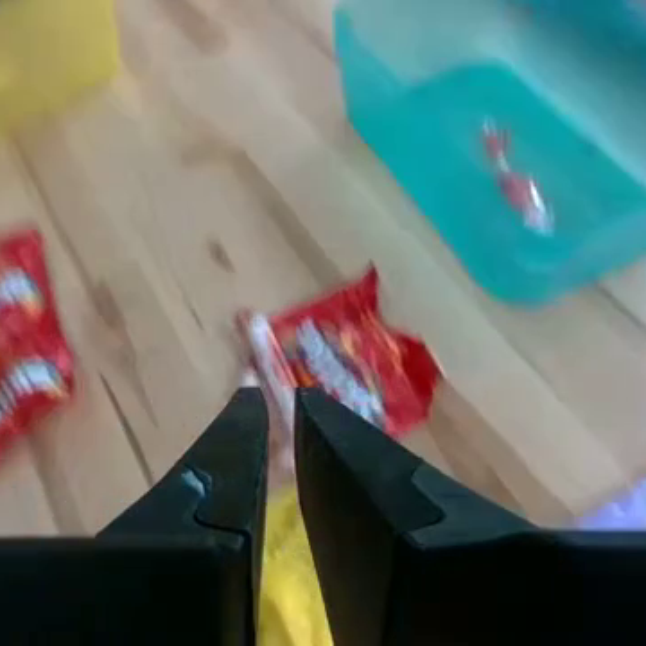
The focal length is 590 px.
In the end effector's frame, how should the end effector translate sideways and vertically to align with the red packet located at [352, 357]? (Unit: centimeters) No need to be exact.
right: 4 centimetres; down: 5 centimetres

